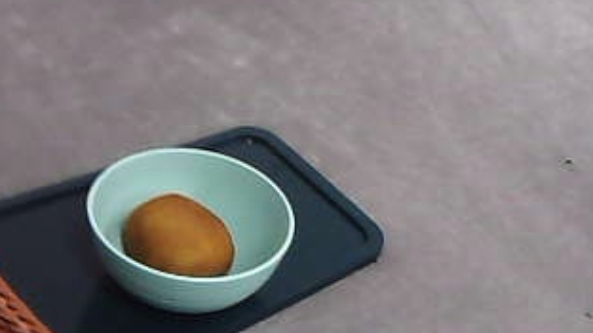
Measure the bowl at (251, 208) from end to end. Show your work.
Physical size ~ 11.9 cm
Endpoints: (92, 231), (293, 231)
Size in pixels = 293 - 92 = 201 px
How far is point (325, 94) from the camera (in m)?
0.761
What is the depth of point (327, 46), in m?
0.823
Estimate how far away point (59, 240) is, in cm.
54.9
